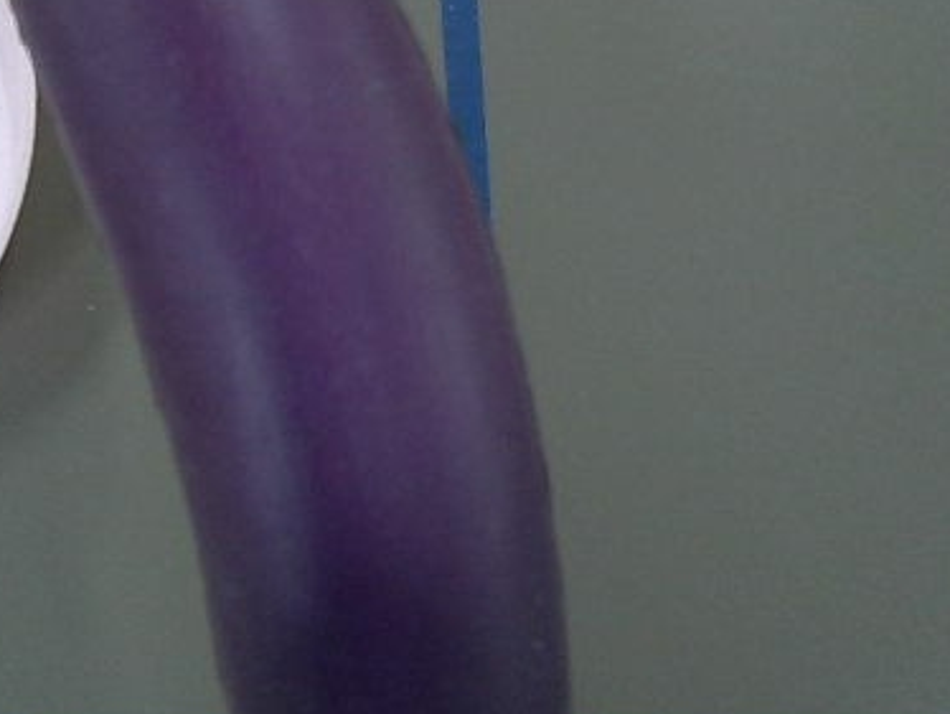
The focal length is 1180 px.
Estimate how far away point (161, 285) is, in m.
0.10
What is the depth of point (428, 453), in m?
0.10
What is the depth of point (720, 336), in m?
0.32
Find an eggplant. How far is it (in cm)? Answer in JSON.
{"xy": [240, 92], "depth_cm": 10.0}
